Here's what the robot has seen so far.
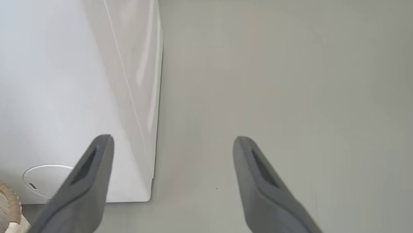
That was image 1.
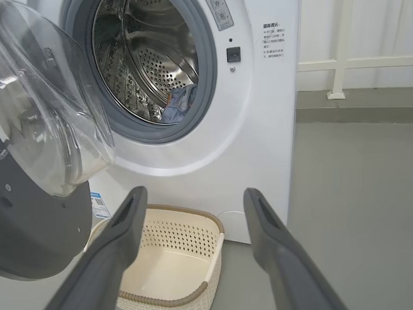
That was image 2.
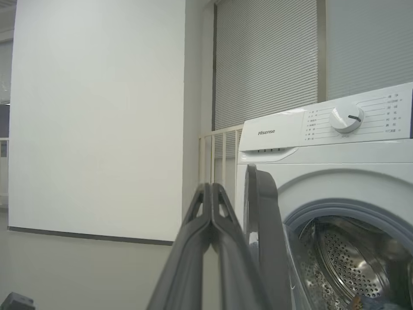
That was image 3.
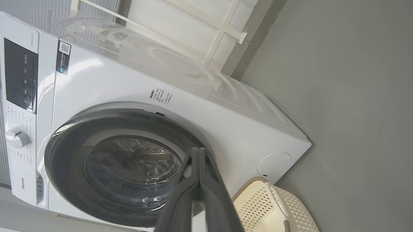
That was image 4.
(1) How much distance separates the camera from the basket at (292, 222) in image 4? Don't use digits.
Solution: forty centimetres
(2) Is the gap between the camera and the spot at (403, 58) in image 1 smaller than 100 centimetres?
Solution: yes
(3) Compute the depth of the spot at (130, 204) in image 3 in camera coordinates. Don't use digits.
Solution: one hundred forty-seven centimetres
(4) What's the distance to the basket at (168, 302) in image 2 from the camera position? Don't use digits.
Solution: thirty-five centimetres
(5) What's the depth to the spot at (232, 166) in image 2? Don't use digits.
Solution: forty-eight centimetres
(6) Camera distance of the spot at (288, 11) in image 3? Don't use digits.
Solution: one hundred thirty-two centimetres
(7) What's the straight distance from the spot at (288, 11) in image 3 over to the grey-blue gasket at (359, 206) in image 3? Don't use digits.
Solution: one hundred forty-one centimetres
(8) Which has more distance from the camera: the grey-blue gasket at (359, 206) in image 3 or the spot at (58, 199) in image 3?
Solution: the spot at (58, 199) in image 3
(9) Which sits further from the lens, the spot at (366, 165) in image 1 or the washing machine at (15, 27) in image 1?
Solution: the spot at (366, 165) in image 1
